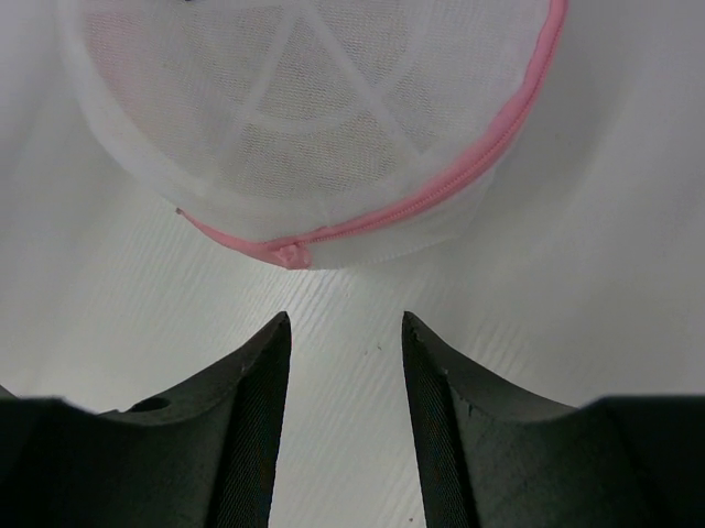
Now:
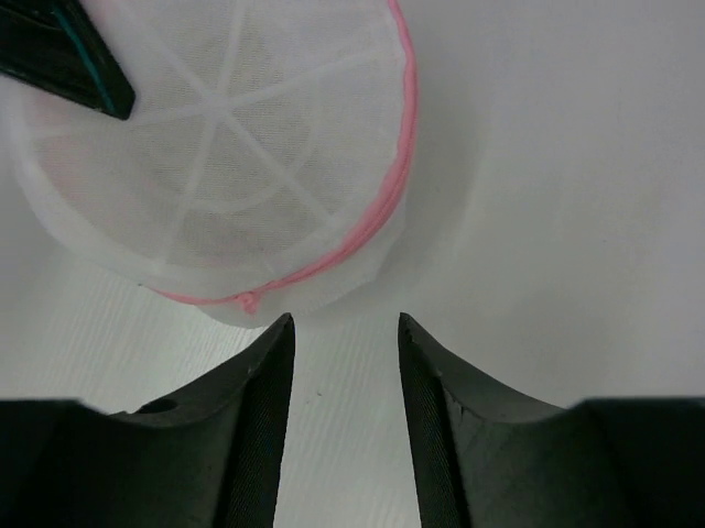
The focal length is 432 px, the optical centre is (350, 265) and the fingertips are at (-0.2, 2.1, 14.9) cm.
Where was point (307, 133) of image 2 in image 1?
[408, 41]
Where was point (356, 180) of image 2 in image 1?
[460, 112]
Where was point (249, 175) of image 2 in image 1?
[326, 89]
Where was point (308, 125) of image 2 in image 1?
[411, 31]
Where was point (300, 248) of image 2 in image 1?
[369, 189]
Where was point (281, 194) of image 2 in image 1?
[361, 118]
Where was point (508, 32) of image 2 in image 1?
out of view
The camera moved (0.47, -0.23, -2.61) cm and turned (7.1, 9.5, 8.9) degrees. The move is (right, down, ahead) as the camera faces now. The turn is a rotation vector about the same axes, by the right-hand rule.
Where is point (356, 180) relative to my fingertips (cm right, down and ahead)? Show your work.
Same point in image 1: (460, 112)
Lens distortion: too large to triangulate
Depth by eye ≈ 16.3 cm
Right of the camera = (x − centre x) × depth ÷ focal length = (356 − 350) × 16.3 ÷ 432 = 0.2 cm
Down from the camera = (y − centre y) × depth ÷ focal length = (180 − 265) × 16.3 ÷ 432 = -3.2 cm
From the fingertips = (right, down, depth) − fingertips = (0.2, -3.2, 16.3) − (-0.2, 2.1, 14.9) = (0.4, -5.3, 1.4) cm
Is that point where the fingertips would close? no
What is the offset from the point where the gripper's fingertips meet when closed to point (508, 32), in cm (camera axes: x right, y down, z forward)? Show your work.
Same point in image 1: out of view, so can't triangulate
Depth by eye ≈ 28.5 cm
Right of the camera ≈ 10.5 cm
Down from the camera ≈ -15.6 cm
From the fingertips = (right, down, depth) − fingertips = (10.5, -15.6, 28.5) − (-0.2, 2.1, 14.9) = (10.7, -17.7, 13.6) cm
Is that point where the fingertips would close? no
